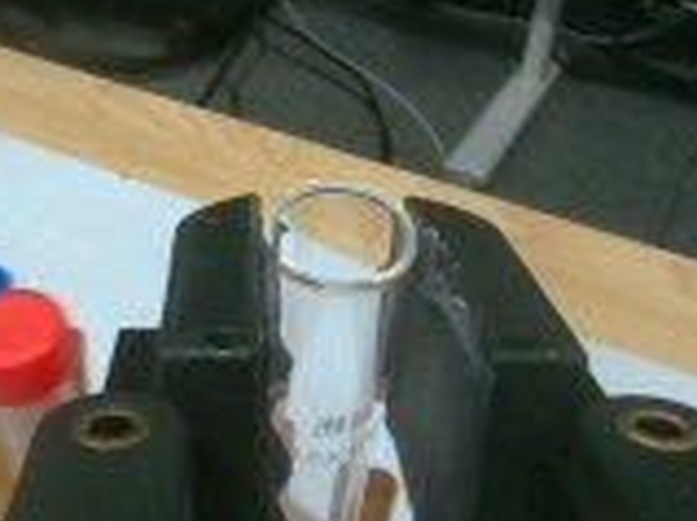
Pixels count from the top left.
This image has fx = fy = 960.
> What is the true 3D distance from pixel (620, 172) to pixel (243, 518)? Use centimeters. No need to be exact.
161 cm.
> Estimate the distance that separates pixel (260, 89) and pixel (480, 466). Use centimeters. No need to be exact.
171 cm.
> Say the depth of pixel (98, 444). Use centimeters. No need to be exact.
6 cm.
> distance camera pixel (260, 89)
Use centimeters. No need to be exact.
174 cm.
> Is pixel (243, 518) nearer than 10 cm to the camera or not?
Yes.
